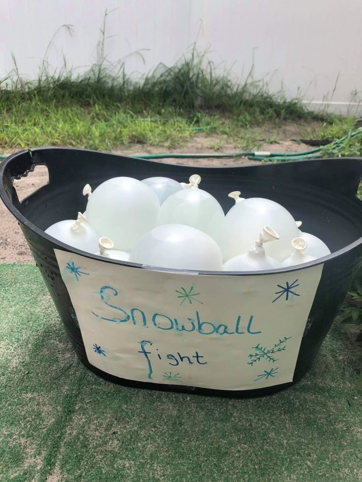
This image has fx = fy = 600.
Question: closer to camera: the white paper sign at x=190, y=322 or point x=351, y=352?
Answer: It's the white paper sign at x=190, y=322.

Question: How far into the scene is the white water balloon at x=178, y=248, counting from the camera?
Answer: The camera is 0.963 meters from the white water balloon at x=178, y=248.

Question: Can you tell how far point x=167, y=402 is from the camera?
Answer: Around 1.083 meters.

Question: Let me know whether point x=295, y=414 is farther from the camera than 0.5 meters.
Answer: Yep.

Question: How far is point x=5, y=399 from me, looking through this camera?
Answer: Point x=5, y=399 sits about 1.076 meters away.

Question: If you measured straight from the white paper sign at x=190, y=322 to the white water balloon at x=178, y=248 with a ruler, what would you get?
Answer: roughly 0.118 meters

